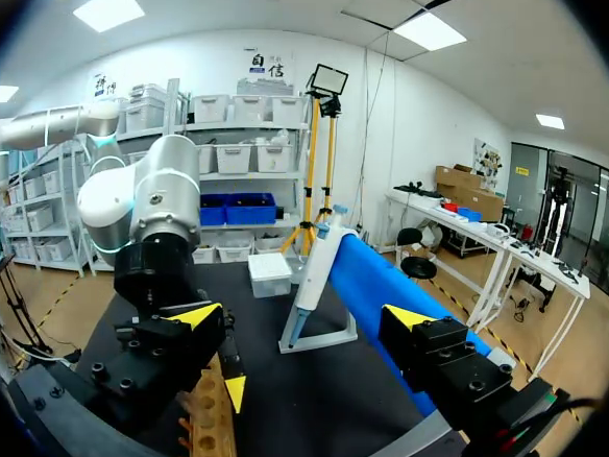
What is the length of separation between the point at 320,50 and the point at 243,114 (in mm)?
1355

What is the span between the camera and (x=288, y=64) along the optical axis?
189.9 centimetres

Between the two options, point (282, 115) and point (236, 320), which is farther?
point (282, 115)

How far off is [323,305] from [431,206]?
180.1 centimetres

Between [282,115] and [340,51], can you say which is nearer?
[282,115]

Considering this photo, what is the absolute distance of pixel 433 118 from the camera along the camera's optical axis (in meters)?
2.55

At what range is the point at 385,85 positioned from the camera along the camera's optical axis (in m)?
2.24

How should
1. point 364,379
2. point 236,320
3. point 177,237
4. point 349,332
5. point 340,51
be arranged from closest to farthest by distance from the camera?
point 177,237 < point 364,379 < point 349,332 < point 236,320 < point 340,51

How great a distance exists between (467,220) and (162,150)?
1998 mm

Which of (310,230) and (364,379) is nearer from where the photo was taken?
(364,379)

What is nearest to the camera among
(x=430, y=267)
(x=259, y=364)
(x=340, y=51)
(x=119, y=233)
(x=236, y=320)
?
(x=119, y=233)

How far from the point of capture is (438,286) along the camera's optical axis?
1.89m

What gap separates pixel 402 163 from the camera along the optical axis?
8.681ft

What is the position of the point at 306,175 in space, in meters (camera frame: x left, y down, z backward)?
(-0.013, -0.432, -1.771)

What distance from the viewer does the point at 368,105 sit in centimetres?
228.1

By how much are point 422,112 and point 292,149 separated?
79.79 inches

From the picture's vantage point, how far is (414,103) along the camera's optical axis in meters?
2.41

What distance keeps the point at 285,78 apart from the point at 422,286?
258.9cm

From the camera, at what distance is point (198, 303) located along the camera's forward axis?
19.0cm

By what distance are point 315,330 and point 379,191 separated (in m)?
2.52

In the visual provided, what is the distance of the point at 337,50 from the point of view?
6.405 feet

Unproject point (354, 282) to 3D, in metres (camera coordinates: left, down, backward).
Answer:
(-0.054, 0.058, -0.231)

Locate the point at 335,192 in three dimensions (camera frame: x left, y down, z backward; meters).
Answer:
(-0.355, -0.417, -2.510)
